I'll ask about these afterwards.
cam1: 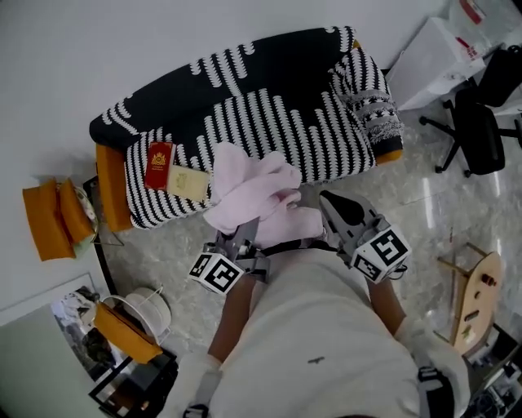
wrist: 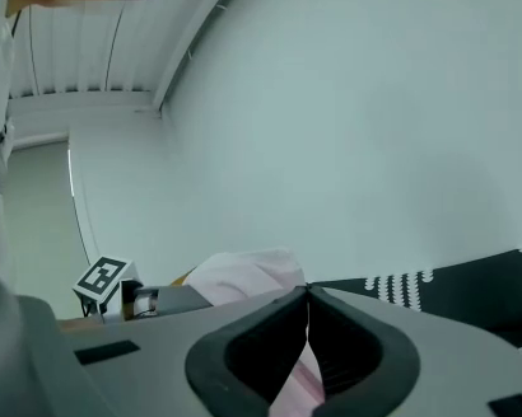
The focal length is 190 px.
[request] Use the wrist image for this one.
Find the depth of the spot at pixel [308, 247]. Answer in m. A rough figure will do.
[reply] 1.02 m
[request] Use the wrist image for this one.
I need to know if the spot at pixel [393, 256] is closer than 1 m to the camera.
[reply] yes
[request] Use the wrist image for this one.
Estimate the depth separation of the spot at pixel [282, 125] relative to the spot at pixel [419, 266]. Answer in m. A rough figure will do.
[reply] 0.35 m
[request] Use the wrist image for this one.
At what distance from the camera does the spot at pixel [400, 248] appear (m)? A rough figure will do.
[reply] 0.66 m
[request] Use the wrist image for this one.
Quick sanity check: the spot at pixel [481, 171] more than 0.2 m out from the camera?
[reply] yes
